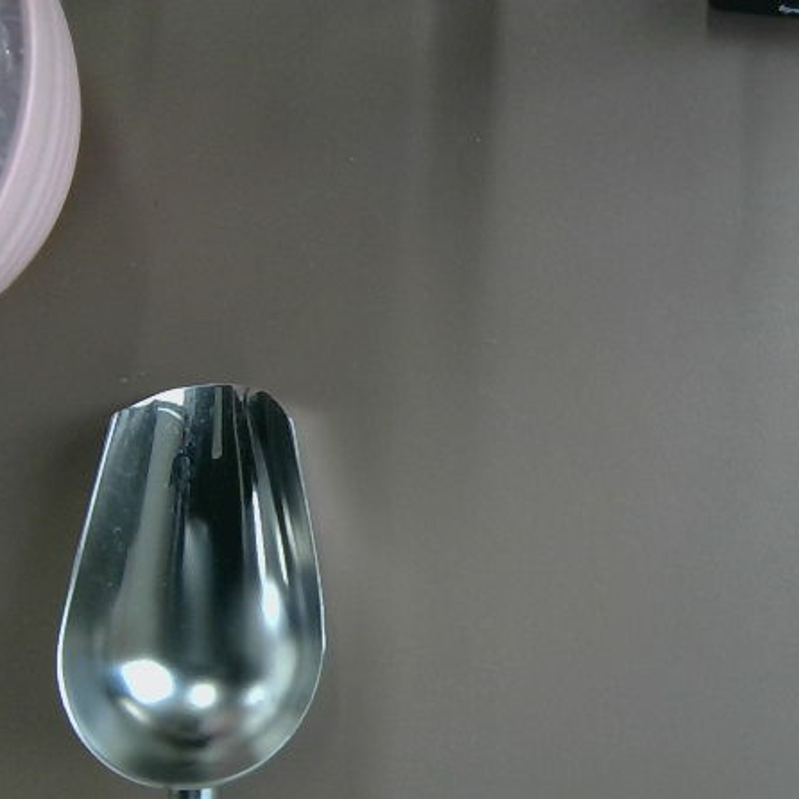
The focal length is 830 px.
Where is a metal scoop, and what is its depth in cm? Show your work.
Location: (192, 640)
Endpoints: (161, 784), (246, 388)
Size in pixels = √((246 − 161)² + (784 − 388)²) = 405 px
Physical size ≈ 14.9 cm
Distance from the camera = focal length × physical size ÷ size in pixels = 830 × 14.9 ÷ 405 = 30.5 cm
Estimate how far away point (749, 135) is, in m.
0.33
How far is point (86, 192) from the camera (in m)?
0.33
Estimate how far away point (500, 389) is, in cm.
33.6
